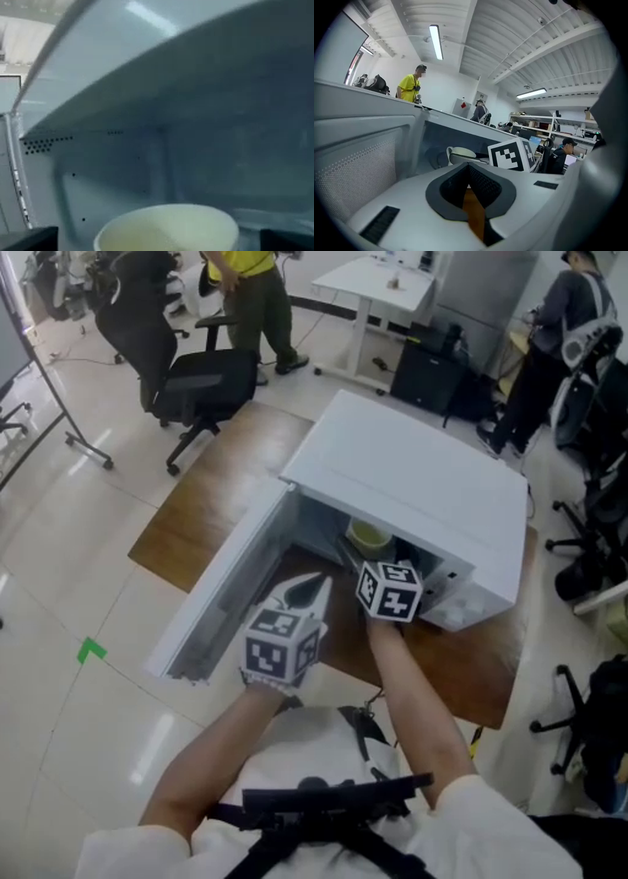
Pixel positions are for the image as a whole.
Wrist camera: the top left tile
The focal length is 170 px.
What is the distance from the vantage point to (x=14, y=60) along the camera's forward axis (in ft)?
9.731

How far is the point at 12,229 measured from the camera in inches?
5.09

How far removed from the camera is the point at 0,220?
0.409 ft

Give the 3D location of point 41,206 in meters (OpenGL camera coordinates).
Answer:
(-0.125, -0.084, -0.157)

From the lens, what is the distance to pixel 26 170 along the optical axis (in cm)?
15.3

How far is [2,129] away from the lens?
0.463 feet

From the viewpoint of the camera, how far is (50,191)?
16.9 cm

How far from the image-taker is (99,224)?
20.2 centimetres

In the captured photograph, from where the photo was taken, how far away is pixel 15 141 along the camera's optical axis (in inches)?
5.89

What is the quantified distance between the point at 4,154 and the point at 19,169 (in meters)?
0.022

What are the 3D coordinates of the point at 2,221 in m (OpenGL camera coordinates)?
(-0.155, -0.091, -0.126)

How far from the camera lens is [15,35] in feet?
7.634

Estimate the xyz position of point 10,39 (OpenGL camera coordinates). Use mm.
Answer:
(-2469, 1512, -2357)

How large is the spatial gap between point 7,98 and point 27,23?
4.537 ft
